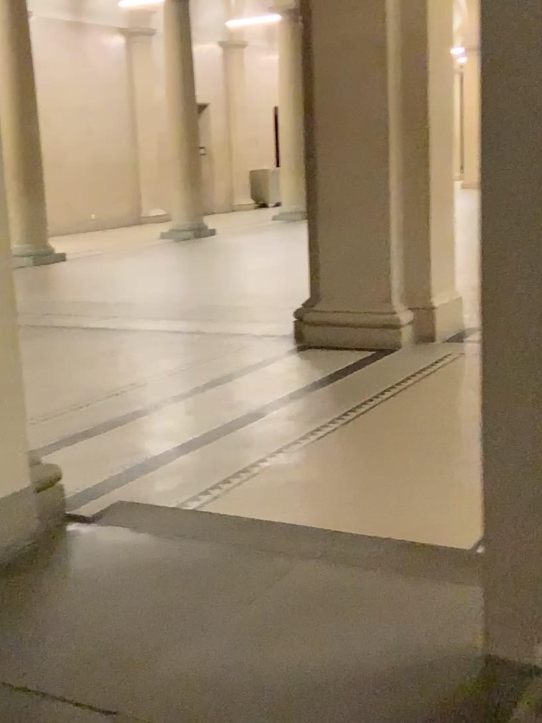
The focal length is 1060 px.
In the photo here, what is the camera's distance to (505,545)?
2.29 m

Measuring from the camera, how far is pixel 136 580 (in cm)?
330

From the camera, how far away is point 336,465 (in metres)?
4.35

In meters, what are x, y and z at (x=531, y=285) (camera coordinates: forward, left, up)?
(2.11, -0.50, 0.15)

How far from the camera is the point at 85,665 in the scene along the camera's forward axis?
276cm

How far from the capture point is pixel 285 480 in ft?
13.8

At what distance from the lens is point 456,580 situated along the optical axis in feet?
10.6

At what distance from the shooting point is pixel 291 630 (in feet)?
9.62

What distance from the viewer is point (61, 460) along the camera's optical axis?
4387 mm

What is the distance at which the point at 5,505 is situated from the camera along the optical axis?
11.4ft
